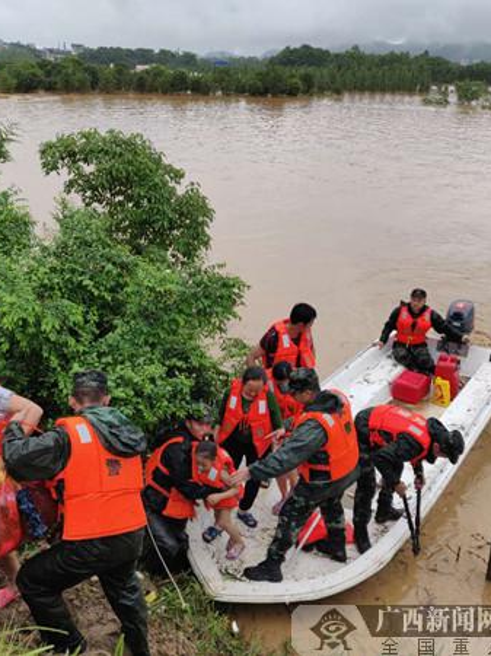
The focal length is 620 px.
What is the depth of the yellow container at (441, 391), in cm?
730.9
